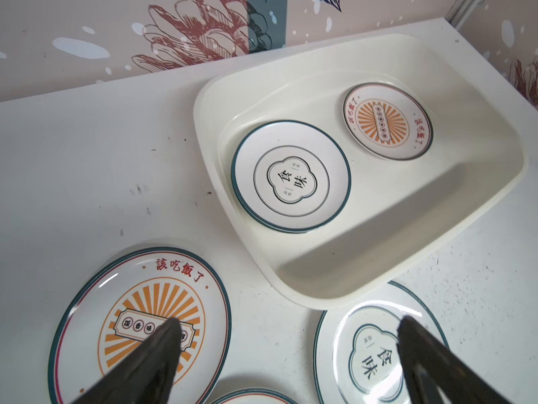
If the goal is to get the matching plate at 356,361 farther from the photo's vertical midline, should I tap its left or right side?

Left.

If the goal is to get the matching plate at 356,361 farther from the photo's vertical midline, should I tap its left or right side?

Left.

